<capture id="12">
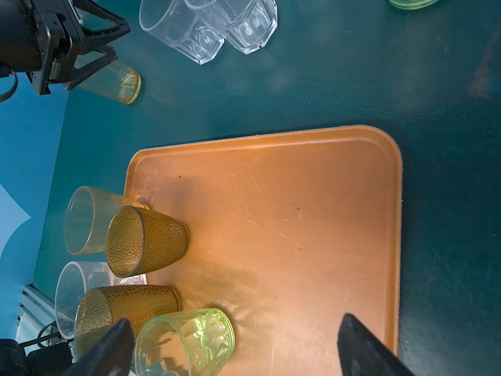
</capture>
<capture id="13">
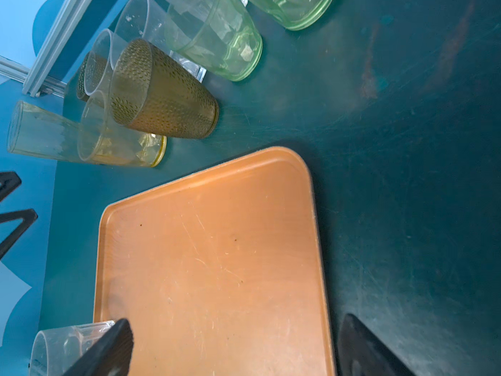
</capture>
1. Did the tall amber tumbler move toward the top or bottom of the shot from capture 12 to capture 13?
top
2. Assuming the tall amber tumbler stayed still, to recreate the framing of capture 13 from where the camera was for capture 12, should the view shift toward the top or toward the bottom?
toward the bottom
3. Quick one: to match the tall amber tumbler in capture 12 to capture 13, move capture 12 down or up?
up
